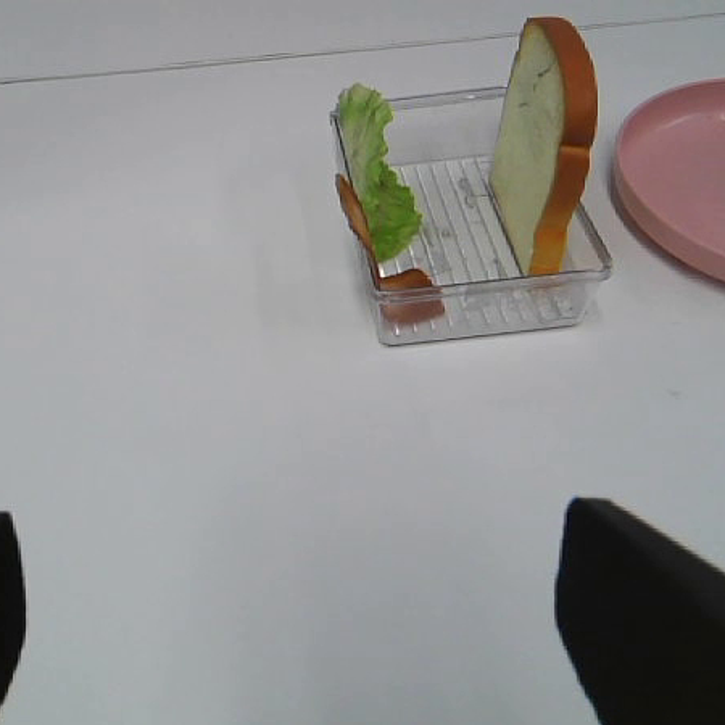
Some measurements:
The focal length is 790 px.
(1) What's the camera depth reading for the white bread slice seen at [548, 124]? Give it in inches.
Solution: Around 17.3 inches.
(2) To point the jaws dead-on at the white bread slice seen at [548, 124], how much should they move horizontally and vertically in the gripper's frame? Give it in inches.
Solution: Right: 5.9 inches; up: 1.3 inches.
